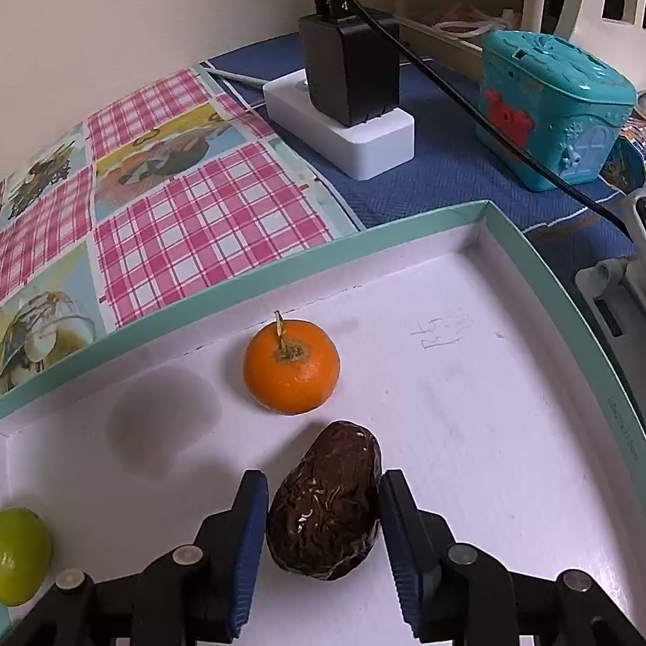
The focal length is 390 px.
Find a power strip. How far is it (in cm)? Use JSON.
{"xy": [344, 134], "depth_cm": 18.4}
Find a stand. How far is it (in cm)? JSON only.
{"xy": [639, 352], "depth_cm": 14.2}
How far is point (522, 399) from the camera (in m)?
0.144
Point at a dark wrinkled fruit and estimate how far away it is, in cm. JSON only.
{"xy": [324, 511], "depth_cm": 10.9}
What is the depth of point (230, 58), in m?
0.303
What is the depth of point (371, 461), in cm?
12.5
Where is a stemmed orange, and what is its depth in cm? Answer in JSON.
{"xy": [290, 365], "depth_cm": 13.1}
